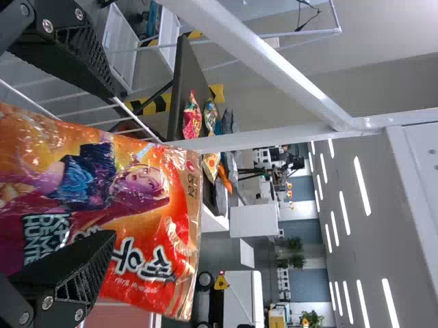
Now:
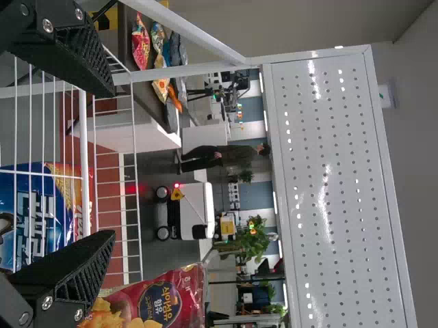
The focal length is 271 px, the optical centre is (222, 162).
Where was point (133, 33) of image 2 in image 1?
[185, 111]
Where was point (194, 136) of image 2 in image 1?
[242, 216]
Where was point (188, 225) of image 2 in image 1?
[232, 324]
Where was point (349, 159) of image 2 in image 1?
out of view
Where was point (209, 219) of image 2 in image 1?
[257, 319]
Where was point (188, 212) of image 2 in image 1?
[233, 306]
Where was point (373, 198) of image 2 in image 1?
out of view
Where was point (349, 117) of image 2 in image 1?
out of view
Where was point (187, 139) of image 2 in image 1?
[234, 220]
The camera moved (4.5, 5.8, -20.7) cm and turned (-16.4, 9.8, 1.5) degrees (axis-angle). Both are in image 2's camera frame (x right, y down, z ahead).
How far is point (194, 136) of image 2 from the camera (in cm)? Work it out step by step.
Match in image 1: (242, 216)
Lens distortion: small
Corrected for the turn = (242, 216) rotated by (16.4, -9.8, -1.5) degrees = (196, 138)
Shift in x = 196 - 194 = 2 px, too small to triangulate
Depth ≈ 542.8 cm
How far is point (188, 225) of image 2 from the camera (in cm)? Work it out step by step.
Match in image 1: (232, 324)
Lens distortion: small
Corrected for the turn = (232, 324) rotated by (16.4, -9.8, -1.5) degrees = (189, 233)
Shift in y = 233 - 225 = 8 px, too small to triangulate
Depth ≈ 343.0 cm
